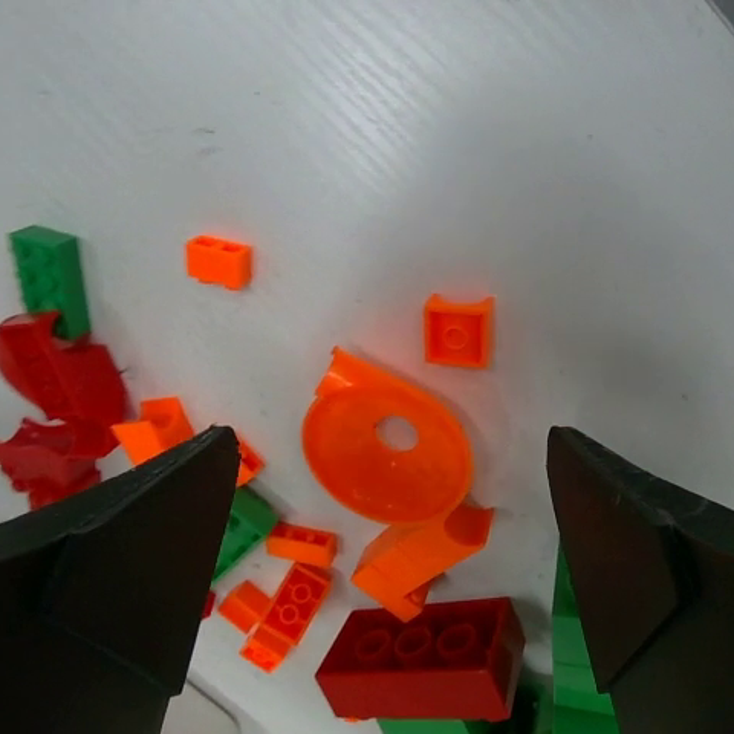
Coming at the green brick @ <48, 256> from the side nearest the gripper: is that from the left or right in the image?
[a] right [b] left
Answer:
a
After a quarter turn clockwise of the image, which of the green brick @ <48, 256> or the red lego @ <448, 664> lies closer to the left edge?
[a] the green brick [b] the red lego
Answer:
b
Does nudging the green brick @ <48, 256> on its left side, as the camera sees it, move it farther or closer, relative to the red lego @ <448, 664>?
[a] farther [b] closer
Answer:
b
